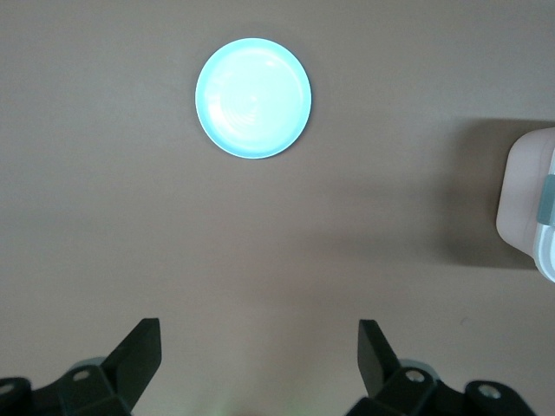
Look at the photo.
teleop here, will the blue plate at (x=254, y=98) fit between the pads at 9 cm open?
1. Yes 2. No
2. No
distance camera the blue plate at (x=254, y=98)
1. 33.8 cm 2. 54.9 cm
2. 54.9 cm
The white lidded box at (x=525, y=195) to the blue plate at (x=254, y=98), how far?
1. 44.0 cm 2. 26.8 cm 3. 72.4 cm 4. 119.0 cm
1. 44.0 cm
